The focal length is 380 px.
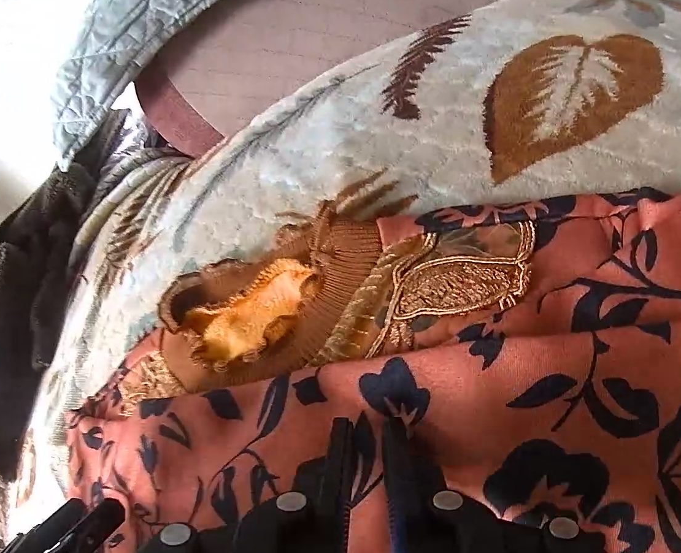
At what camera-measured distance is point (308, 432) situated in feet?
0.429

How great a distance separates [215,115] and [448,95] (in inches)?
12.96

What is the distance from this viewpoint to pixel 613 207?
12.3 centimetres

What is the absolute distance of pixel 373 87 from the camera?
0.280 metres

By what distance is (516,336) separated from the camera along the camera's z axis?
0.351 ft

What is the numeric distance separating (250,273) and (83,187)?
48.4 centimetres

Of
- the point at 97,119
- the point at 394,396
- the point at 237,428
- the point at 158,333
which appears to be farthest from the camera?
the point at 97,119

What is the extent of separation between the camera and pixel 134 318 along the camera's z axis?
313 millimetres

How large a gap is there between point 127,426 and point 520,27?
0.401 m

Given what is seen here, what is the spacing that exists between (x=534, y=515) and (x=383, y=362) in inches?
2.79

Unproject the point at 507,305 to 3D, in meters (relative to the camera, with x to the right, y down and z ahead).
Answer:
(0.056, 0.009, 0.119)

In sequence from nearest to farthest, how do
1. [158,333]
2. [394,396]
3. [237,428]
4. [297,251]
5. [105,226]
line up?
1. [394,396]
2. [237,428]
3. [297,251]
4. [158,333]
5. [105,226]

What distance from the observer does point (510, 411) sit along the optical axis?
0.309ft

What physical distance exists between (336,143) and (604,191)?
0.179 meters

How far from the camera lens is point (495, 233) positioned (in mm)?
143

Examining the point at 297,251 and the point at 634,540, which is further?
the point at 297,251

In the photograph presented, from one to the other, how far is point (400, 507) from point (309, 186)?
213 mm

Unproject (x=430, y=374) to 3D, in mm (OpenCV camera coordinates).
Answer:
(28, 31, 113)

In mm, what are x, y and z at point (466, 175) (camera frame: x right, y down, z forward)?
(64, -54, 183)

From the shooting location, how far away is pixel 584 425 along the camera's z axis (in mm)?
81

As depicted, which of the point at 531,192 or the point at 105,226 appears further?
the point at 105,226

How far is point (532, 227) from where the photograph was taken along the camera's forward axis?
0.137 metres
